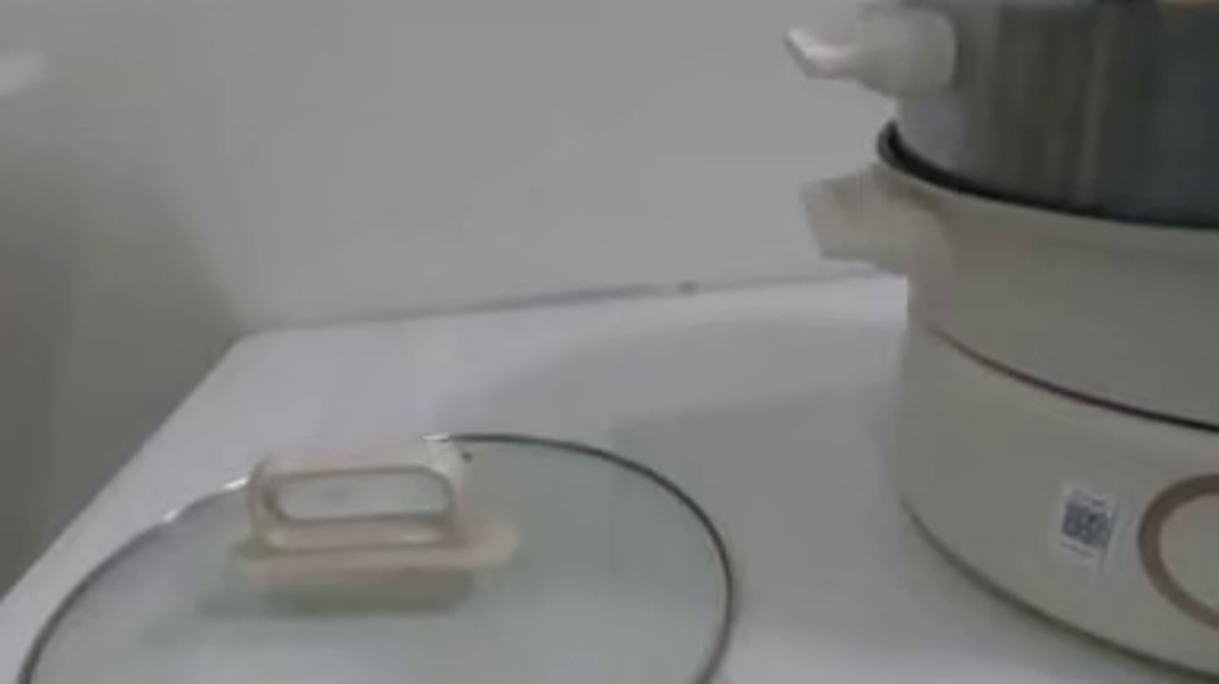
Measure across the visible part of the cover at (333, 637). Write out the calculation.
True size ≈ 28.6 cm
Endpoints: (20, 668), (733, 598)
Size in pixels = √((733 - 20)² + (668 - 598)²) = 716 px
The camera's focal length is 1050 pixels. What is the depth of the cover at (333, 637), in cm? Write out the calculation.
Distance from the camera = focal length · true size / size in pixels = 1050 · 28.6 / 716 = 41.9 cm
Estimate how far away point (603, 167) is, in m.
0.70
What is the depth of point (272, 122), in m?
0.70
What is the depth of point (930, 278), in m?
0.36
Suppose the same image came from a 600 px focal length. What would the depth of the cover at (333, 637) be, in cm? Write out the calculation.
Distance from the camera = focal length · true size / size in pixels = 600 · 28.6 / 716 = 24.0 cm
